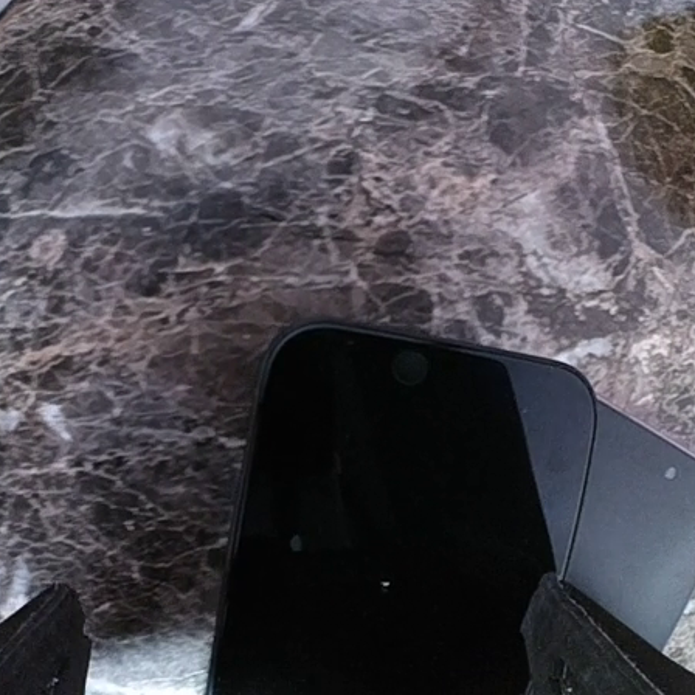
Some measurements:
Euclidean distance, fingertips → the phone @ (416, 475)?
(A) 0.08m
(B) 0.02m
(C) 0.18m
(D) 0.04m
D
